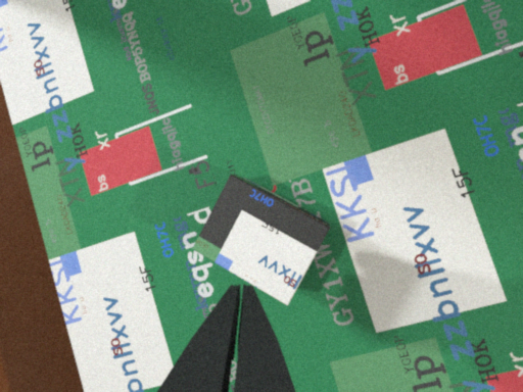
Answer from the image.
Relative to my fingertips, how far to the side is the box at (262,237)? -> Measured left/right from the fingertips, the box sits 0.3 inches right.
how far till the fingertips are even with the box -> Measured along the approach axis, the fingertips are short of the box by 3.4 inches.
